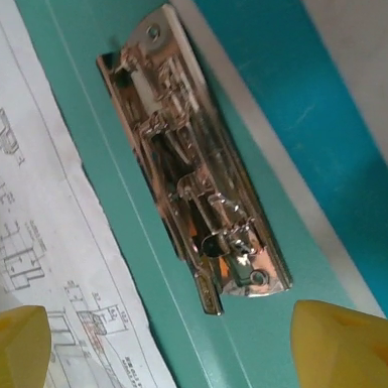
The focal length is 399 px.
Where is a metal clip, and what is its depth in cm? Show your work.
Position in the image: (186, 164)
Edge pixels: (135, 30), (247, 296)
Span in the image = sqrt((247 - 135)^2 + (296 - 30)^2) = 289 px
Real span ≈ 9.8 cm
Distance from the camera = focal length * real span / span in the image = 399 * 9.8 / 289 = 13.5 cm
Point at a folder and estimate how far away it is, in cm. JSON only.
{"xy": [91, 83], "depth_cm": 16.1}
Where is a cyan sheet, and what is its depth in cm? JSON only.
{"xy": [311, 104], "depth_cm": 10.8}
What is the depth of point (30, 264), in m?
0.232
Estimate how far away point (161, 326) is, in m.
0.171
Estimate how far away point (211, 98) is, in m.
0.125
